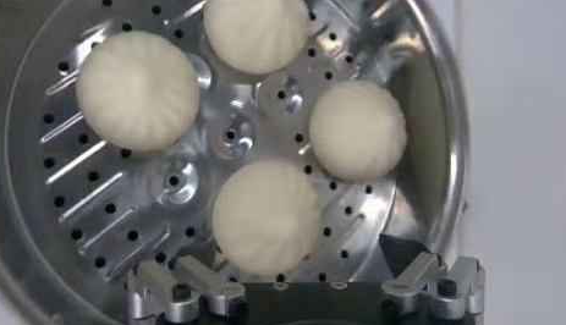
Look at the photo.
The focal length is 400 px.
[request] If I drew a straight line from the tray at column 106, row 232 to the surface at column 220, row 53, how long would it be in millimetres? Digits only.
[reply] 140
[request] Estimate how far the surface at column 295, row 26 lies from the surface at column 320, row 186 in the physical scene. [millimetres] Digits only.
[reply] 119
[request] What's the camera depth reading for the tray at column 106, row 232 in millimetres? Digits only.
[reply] 257
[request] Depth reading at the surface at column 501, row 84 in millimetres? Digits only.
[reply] 510
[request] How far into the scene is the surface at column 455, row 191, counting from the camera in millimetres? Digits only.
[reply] 261
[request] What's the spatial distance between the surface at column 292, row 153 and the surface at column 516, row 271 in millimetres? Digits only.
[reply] 345
